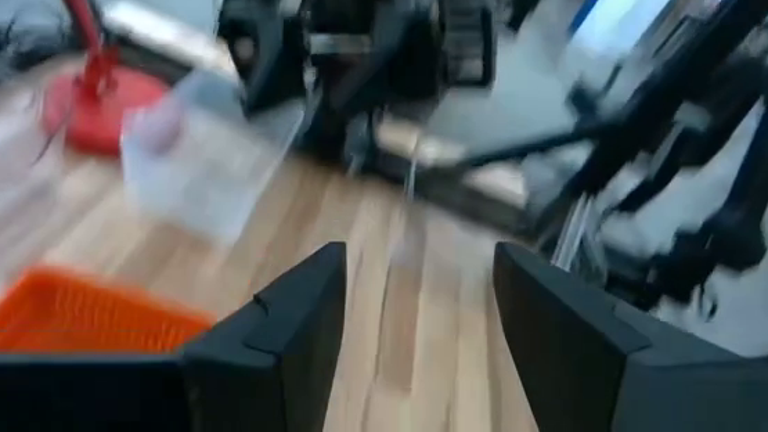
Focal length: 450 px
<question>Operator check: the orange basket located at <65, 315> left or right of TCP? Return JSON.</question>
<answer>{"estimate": "left"}</answer>
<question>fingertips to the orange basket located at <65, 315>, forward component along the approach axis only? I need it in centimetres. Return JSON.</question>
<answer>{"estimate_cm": 19.2}</answer>
